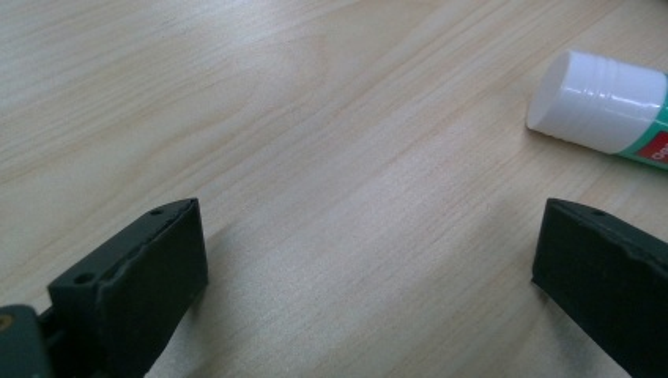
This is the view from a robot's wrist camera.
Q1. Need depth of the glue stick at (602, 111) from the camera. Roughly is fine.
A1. 0.10 meters

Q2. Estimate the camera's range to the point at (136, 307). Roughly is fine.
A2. 0.06 meters

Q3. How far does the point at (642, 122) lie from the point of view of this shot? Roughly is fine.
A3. 0.10 meters

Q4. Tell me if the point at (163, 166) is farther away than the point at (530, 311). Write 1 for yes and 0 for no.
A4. 1

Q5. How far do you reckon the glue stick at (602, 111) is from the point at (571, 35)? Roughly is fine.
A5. 0.06 meters

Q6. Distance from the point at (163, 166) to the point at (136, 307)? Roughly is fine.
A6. 0.07 meters

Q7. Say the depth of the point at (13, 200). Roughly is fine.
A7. 0.11 meters

